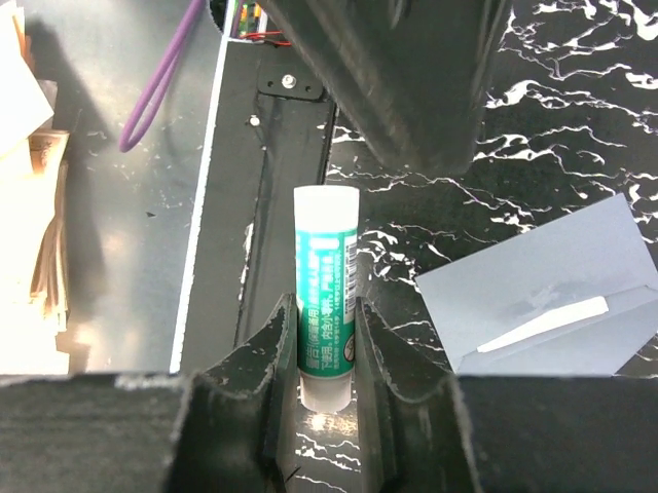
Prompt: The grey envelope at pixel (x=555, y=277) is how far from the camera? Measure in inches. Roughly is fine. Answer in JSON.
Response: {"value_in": 16}

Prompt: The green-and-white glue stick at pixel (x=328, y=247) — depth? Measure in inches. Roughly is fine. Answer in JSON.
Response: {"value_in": 5}

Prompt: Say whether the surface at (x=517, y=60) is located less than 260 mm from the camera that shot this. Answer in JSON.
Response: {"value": false}

